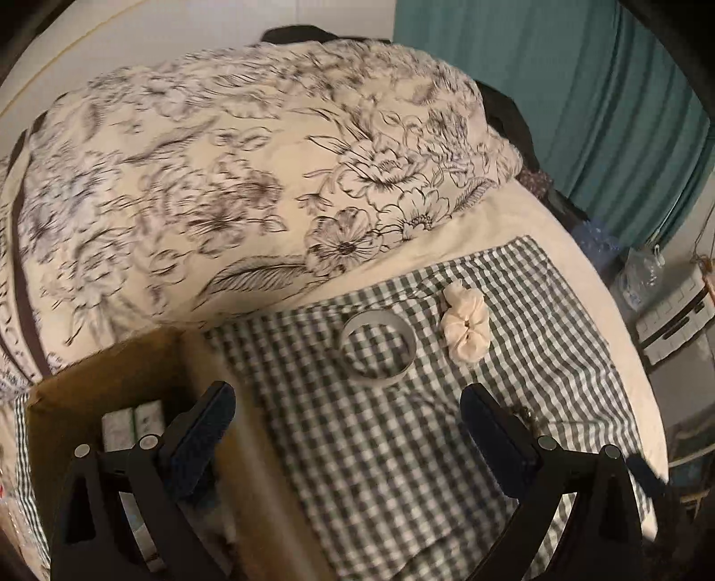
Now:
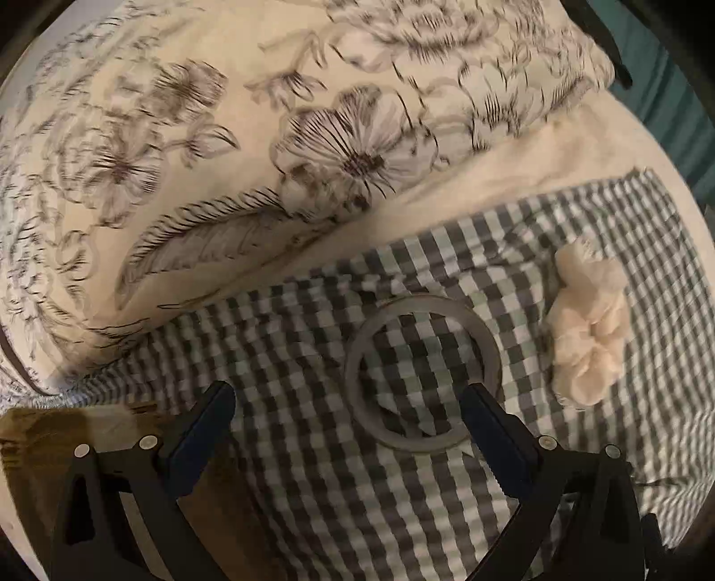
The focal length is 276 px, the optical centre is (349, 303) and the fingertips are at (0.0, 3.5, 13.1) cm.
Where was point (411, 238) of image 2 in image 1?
[367, 288]
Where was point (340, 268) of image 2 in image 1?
[330, 302]
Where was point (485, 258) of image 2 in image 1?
[406, 296]
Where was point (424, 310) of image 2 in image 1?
[375, 322]
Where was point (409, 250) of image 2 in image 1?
[366, 293]
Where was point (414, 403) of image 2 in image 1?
[373, 368]
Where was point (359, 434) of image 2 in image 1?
[344, 385]
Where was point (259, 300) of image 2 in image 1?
[283, 317]
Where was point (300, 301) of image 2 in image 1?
[307, 318]
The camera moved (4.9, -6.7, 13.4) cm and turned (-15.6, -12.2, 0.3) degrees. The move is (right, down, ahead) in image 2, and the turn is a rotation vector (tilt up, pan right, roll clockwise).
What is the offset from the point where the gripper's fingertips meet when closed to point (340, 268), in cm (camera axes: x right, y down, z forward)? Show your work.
In image 1: (330, 302)
Lens distortion: small
With the camera's turn undone = (330, 302) rotated by (15.6, 12.2, -0.3) degrees = (390, 224)
Shift in x = 390 - 340 = 50 px
Pixels from centre = 390 - 349 = 41 px
Depth = (focal length × move right - pixels from centre × move ahead) / shift = (276 × 4.9 - 41 × 13.4) / 50 = (1352.4 - 549.4) / 50 = 803 / 50 = 16.1 cm
Right of the camera = (x - centre x) × depth / focal length = (340 - 349) × 16.1 / 276 = -0.5 cm
Down from the camera = (y - centre y) × depth / focal length = (268 - 303) × 16.1 / 276 = -2.0 cm
Offset = (right, down, depth) - fingertips = (-0.5, -2.0, 16.1) - (0.0, 3.5, 13.1) = (-0.5, -5.5, 3.0) cm
Would closing now pinch that exact spot? no
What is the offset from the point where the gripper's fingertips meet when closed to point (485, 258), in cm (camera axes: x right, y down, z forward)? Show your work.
In image 1: (406, 296)
Lens distortion: too large to triangulate
Depth by eye ≈ 17.1 cm
Right of the camera ≈ 9.3 cm
Down from the camera ≈ -3.1 cm
Offset = (right, down, depth) - fingertips = (9.3, -3.1, 17.1) - (0.0, 3.5, 13.1) = (9.3, -6.6, 4.0) cm
Would closing now pinch that exact spot? no
